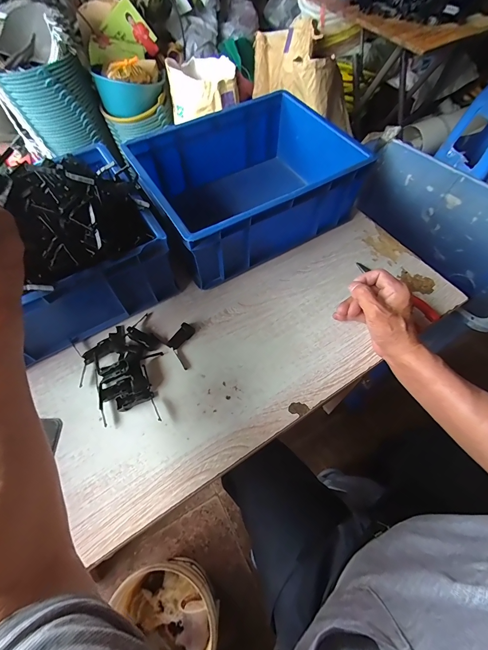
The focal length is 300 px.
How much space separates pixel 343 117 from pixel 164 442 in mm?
1615

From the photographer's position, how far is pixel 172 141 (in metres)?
0.551

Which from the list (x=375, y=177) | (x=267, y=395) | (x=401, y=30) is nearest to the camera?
(x=267, y=395)

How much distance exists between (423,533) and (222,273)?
1.427ft

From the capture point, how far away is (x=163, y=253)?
41.7cm

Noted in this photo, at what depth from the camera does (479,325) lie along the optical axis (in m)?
0.528

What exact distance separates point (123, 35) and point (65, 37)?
618 millimetres

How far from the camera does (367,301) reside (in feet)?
1.330

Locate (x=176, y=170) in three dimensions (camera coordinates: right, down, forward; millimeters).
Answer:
(-131, -299, 590)

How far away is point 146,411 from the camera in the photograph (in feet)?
1.367

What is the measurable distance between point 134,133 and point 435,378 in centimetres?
147.3

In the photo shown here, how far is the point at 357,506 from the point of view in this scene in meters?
0.658

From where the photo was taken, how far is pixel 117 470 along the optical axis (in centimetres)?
38.2

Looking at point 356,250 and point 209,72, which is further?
point 209,72

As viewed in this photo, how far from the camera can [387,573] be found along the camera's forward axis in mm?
303

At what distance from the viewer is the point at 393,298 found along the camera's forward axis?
407mm

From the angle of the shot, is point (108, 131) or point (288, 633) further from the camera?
point (108, 131)

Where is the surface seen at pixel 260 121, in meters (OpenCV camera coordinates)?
(0.033, -0.402, 0.600)

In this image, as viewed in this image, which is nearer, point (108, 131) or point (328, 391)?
point (328, 391)

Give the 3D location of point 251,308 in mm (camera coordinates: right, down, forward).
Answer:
(13, -27, 496)

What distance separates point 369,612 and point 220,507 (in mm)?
849

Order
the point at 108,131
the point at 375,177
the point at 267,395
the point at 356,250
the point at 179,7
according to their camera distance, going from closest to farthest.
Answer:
the point at 267,395
the point at 356,250
the point at 375,177
the point at 108,131
the point at 179,7

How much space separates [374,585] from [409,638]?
0.082 meters
